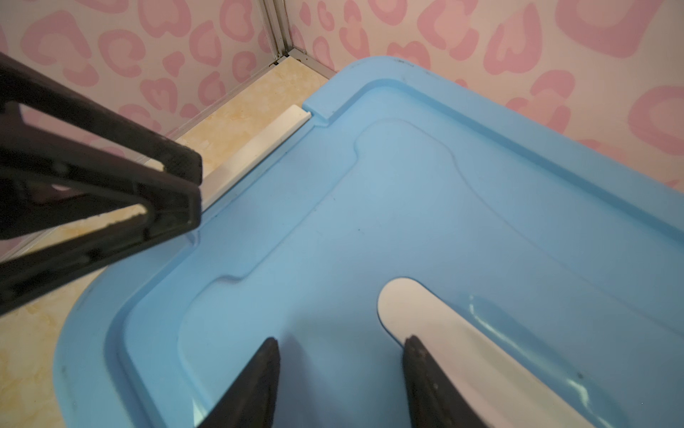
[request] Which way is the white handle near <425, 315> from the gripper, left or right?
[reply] Aligning the TCP with the white handle near <425, 315> requires a shift to the right.
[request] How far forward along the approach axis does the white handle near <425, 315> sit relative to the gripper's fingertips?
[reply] The remaining forward travel before the fingers are even with the white handle near <425, 315> is 0.8 cm.
